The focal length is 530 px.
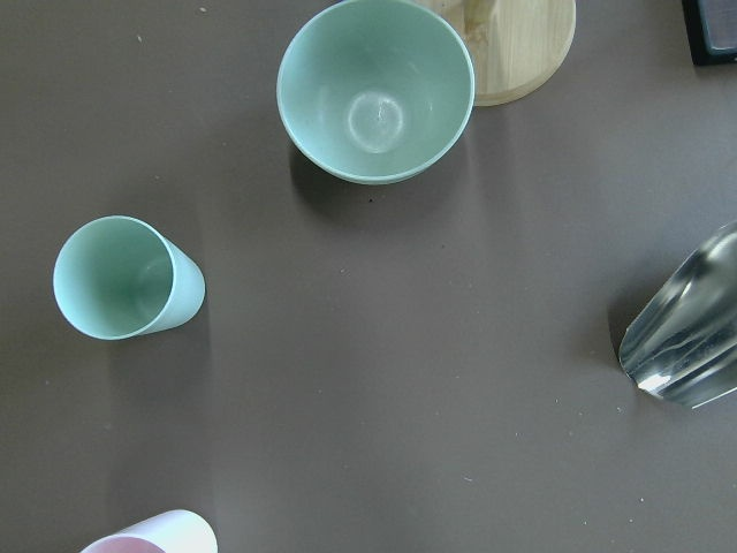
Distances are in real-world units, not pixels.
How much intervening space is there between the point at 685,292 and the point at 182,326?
0.358 meters

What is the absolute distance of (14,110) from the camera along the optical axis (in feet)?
1.418

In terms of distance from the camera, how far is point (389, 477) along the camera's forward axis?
0.380 m

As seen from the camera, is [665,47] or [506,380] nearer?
[506,380]

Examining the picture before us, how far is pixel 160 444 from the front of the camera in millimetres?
391

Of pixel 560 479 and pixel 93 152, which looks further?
pixel 93 152

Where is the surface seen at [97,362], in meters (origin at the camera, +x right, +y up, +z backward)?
(-0.205, -0.066, -0.401)

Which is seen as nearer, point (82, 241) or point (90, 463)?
point (82, 241)

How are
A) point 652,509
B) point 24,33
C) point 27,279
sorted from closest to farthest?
point 652,509 → point 27,279 → point 24,33

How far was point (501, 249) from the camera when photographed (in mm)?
399

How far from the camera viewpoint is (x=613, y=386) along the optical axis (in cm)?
38.2

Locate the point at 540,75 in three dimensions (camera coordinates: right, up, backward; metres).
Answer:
(0.130, 0.152, -0.407)

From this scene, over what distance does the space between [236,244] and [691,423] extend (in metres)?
0.356

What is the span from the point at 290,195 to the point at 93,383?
205 mm

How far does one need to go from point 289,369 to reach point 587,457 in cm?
22.2

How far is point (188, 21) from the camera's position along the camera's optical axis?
0.436 m

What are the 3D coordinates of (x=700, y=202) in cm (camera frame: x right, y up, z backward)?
(24.7, 5.4, -39.7)

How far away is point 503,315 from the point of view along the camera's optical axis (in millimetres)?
392

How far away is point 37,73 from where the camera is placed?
1.430ft

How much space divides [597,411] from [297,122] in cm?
29.5

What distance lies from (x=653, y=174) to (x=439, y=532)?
0.307 meters

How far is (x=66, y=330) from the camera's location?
0.406 m

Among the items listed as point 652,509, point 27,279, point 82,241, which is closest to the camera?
point 82,241
